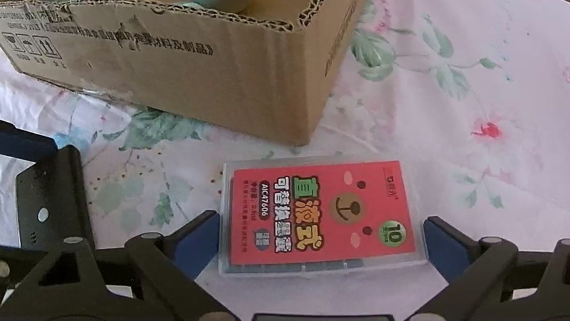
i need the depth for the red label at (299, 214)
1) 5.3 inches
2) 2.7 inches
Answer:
1
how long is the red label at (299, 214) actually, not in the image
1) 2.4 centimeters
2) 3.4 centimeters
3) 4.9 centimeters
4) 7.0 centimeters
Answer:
4
